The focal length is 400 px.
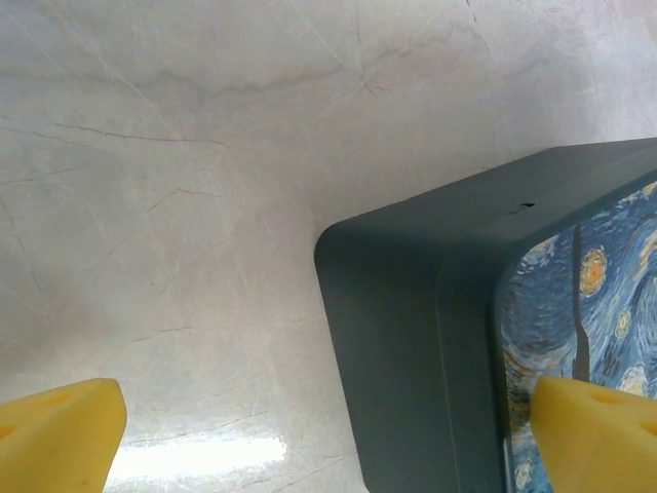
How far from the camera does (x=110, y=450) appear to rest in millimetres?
89

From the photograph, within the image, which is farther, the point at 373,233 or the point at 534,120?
the point at 534,120

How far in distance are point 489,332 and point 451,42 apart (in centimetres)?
13.7

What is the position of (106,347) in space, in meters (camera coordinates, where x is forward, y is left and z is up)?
(0.112, 0.061, -0.028)

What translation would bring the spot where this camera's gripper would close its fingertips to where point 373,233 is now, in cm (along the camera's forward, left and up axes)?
(2.9, -1.4, 3.9)

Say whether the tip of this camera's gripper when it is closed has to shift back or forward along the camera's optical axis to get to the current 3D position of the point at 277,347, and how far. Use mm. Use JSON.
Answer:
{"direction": "forward", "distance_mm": 48}

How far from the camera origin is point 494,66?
0.607ft

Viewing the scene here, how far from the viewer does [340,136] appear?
0.145 metres

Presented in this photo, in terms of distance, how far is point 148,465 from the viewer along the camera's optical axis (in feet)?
0.399

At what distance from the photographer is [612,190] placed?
105mm

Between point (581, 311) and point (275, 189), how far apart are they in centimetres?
9.4

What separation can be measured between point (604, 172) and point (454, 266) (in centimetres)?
7.7

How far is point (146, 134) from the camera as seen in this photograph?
111 millimetres

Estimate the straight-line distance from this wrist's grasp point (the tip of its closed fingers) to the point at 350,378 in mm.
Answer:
56

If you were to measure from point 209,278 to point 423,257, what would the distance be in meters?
0.066

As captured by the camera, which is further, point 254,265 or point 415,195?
point 415,195

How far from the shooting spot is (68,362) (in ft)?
0.352

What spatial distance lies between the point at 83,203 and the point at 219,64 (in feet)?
0.182

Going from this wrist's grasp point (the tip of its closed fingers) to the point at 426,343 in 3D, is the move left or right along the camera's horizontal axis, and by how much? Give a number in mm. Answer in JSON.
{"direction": "right", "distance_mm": 25}

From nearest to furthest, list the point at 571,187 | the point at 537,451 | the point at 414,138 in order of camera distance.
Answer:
1. the point at 537,451
2. the point at 571,187
3. the point at 414,138

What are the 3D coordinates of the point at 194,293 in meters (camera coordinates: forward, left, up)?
(0.123, 0.039, -0.014)

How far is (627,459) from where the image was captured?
0.065 meters

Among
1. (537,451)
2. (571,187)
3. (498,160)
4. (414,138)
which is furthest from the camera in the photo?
(498,160)

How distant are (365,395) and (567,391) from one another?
0.072m

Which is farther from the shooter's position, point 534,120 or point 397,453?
point 534,120

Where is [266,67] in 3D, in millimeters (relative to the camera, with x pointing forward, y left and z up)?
(127, 18, 57)

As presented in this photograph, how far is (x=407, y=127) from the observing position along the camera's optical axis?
161 millimetres
